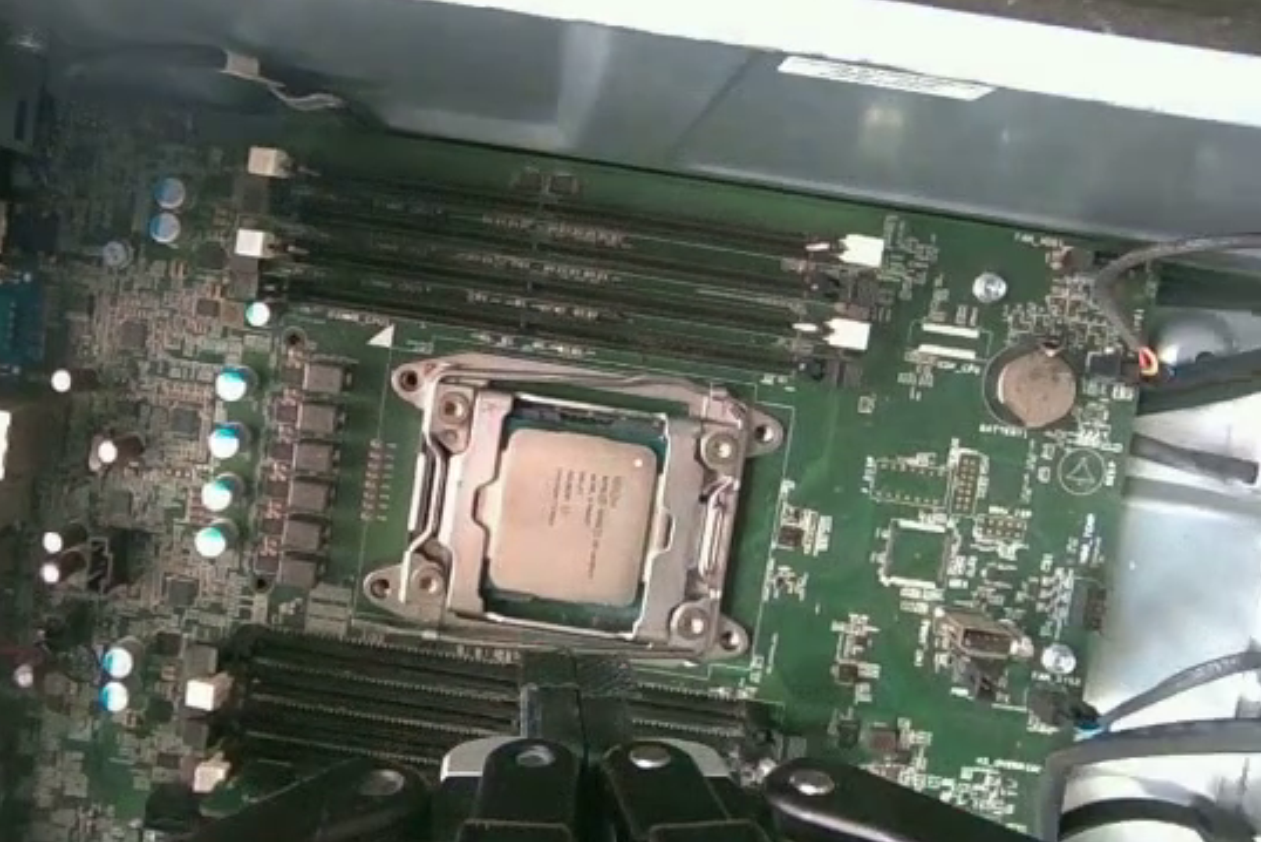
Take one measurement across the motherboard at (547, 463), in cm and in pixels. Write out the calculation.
Physical size: about 29.7 cm
Edge pixels: (42, 496), (1132, 425)
Size in pixels = sqrt((1132 - 42)^2 + (496 - 425)^2) = 1092 px
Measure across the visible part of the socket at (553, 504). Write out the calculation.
Physical size: about 8.5 cm
Edge pixels: (415, 486), (733, 529)
Size in pixels = sqrt((733 - 415)^2 + (529 - 486)^2) = 321 px
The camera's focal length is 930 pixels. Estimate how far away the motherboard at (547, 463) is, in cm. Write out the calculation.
Depth = focal length * physical size / size in pixels = 930 * 29.7 / 1092 = 25.3 cm
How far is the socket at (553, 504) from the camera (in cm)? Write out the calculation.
Depth = focal length * physical size / size in pixels = 930 * 8.5 / 321 = 24.6 cm
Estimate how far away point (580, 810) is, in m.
0.105
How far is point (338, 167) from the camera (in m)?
0.248
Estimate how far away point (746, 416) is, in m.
0.246
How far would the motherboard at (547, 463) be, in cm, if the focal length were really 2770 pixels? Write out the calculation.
Depth = focal length * physical size / size in pixels = 2770 * 29.7 / 1092 = 75.3 cm
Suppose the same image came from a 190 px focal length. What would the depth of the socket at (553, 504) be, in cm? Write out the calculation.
Depth = focal length * physical size / size in pixels = 190 * 8.5 / 321 = 5.0 cm
